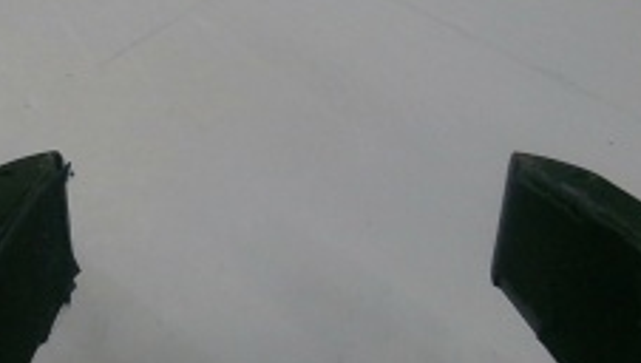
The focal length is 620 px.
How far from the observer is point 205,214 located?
0.167 meters

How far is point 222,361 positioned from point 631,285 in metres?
0.091

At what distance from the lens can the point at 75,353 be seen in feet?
0.424

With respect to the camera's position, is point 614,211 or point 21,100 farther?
point 21,100

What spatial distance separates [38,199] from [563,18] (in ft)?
0.973

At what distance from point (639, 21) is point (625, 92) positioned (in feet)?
0.261

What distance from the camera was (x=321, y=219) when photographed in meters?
0.179

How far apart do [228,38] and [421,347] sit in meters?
0.131

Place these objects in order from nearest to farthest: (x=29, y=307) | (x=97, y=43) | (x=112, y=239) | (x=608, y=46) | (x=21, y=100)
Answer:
(x=29, y=307) → (x=112, y=239) → (x=21, y=100) → (x=97, y=43) → (x=608, y=46)

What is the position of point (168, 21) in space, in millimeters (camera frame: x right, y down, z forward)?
(-57, -60, 223)

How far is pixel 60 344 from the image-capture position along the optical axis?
12.9cm

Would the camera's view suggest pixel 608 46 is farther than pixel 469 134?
Yes

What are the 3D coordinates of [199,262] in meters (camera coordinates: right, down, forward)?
(-0.031, 0.021, 0.156)

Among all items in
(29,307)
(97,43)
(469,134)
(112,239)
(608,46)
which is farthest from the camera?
(608,46)

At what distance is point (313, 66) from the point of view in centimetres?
23.0

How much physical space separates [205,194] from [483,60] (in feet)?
0.489

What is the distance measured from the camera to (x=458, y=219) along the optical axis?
196 millimetres

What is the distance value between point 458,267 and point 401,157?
0.143 ft

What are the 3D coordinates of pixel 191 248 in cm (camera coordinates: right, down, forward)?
(-3.4, 1.7, 15.8)

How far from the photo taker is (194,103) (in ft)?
0.643

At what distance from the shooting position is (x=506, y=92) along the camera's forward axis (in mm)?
257

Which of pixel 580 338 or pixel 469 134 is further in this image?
pixel 469 134

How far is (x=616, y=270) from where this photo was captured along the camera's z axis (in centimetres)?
7.8
